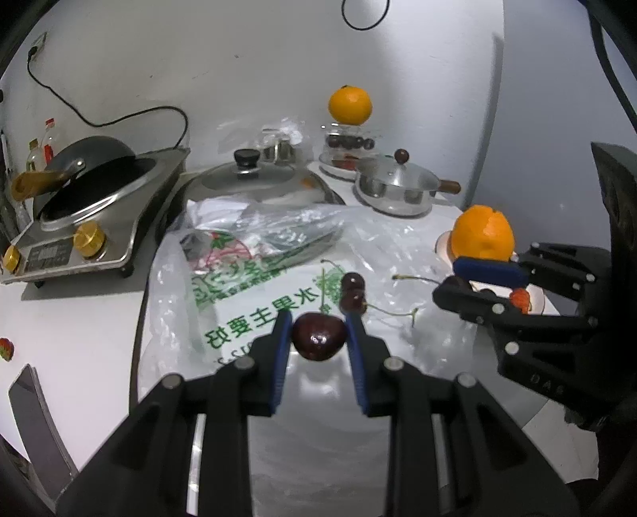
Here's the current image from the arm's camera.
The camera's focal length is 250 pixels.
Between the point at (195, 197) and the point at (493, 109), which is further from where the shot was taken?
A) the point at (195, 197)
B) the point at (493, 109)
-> B)
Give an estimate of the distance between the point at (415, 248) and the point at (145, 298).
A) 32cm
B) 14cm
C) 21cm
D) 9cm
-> A)
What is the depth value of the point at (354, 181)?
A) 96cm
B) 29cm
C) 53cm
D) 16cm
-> C)
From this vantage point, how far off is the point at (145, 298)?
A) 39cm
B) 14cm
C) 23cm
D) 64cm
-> C)
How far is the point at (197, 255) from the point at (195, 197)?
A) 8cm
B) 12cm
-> B)
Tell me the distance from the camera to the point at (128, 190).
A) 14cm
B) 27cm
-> B)
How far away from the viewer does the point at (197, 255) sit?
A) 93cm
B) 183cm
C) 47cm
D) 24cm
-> D)
